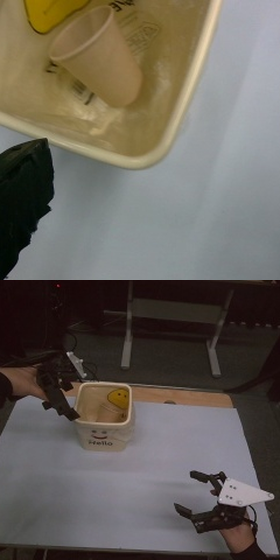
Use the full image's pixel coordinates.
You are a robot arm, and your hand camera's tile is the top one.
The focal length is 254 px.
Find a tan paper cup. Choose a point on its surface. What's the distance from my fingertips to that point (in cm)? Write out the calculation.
Where the fingertips would meet: at (175, 154), depth ≈ 11.2 cm
Tan paper cup: at (98, 55), depth ≈ 22.5 cm
Forward = object depth - fingertip depth = 22.5 - 11.2 = 11.3 cm
Right of the fingertips ≈ -5.8 cm
Down from the fingertips ≈ -8.2 cm
Total distance = sqrt(forward^2 + right^2 + down^2) = sqrt(11.3^2 + (-5.8)^2 + (-8.2)^2) = 15.1 cm
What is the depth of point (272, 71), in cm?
30.8
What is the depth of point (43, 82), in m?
0.270
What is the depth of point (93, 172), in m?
0.314
